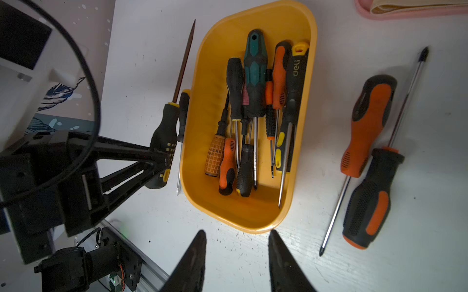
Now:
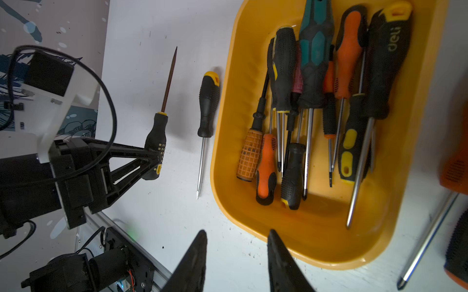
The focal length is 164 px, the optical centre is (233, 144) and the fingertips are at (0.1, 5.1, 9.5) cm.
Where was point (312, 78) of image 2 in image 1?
[253, 94]
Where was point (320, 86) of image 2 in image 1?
[260, 100]
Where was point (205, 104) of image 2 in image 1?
[183, 115]
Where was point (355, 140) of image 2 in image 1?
[283, 140]
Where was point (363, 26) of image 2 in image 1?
[286, 56]
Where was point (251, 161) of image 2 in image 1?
[215, 160]
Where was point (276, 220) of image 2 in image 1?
[233, 207]
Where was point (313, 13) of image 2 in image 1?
[249, 48]
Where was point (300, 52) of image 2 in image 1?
[245, 75]
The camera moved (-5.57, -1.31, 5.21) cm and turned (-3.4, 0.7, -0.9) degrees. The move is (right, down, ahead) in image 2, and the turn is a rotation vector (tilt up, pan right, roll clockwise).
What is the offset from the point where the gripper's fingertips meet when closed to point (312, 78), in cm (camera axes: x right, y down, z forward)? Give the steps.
In image 1: (253, 94)
Lens distortion: small
With the camera's turn undone = (253, 94) rotated by (3.4, -0.7, 0.9) degrees = (252, 84)
Shift in x = 252 - 312 = -60 px
Pixels from centre = 252 - 233 = 19 px
Depth = (focal length * move right - pixels from centre * move ahead) / shift = (164 * (-5.57) - 19 * 5.21) / (-60) = (-913.48 - 98.99) / (-60) = -1012.47 / (-60) = 16.9 cm
Right of the camera ≈ 8.0 cm
Down from the camera ≈ -6.3 cm
Offset = (right, down, depth) - fingertips = (8.0, -6.3, 16.9) - (0.1, 5.1, 9.5) = (7.9, -11.4, 7.4) cm
Between the fingers? no
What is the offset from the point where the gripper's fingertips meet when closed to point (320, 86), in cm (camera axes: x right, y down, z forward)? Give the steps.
In image 1: (260, 100)
Lens distortion: small
With the camera's turn undone = (260, 100) rotated by (3.4, -0.7, 0.9) degrees = (259, 90)
Shift in x = 259 - 320 = -61 px
Pixels from centre = 259 - 233 = 26 px
Depth = (focal length * move right - pixels from centre * move ahead) / shift = (164 * (-5.57) - 26 * 5.21) / (-61) = (-913.48 - 135.46) / (-61) = -1048.94 / (-61) = 17.2 cm
Right of the camera ≈ 9.1 cm
Down from the camera ≈ -5.8 cm
Offset = (right, down, depth) - fingertips = (9.1, -5.8, 17.2) - (0.1, 5.1, 9.5) = (9.0, -10.9, 7.7) cm
Between the fingers? no
